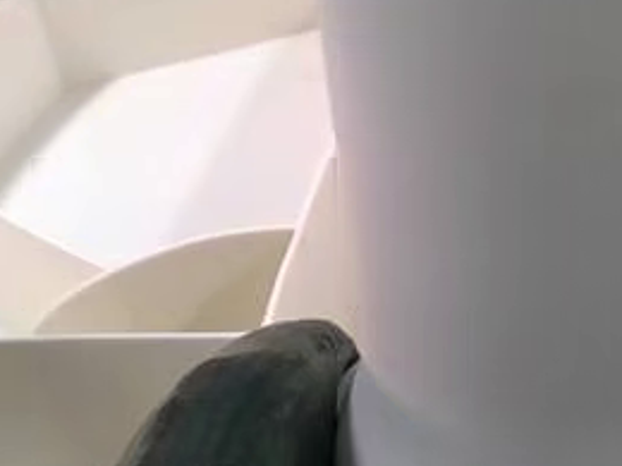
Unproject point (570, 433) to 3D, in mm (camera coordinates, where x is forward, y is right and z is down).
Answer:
(66, 18, 14)

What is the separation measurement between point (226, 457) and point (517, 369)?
0.02 meters

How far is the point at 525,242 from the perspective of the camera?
6.1cm

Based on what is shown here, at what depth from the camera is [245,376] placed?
0.267ft

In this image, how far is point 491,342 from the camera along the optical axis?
65mm

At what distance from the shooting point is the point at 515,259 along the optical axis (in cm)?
6.2

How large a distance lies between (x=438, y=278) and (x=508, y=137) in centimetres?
1.2

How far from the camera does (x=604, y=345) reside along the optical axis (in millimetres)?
62

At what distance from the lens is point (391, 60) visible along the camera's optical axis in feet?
0.20

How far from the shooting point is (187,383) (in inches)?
3.25

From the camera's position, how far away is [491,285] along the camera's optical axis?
63 mm

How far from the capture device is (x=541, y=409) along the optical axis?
0.07m

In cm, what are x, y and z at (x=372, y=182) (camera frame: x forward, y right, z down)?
(6.7, 0.4, -0.3)

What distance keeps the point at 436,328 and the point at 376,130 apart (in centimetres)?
1.5

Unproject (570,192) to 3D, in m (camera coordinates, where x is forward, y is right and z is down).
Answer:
(0.059, 0.016, -0.003)
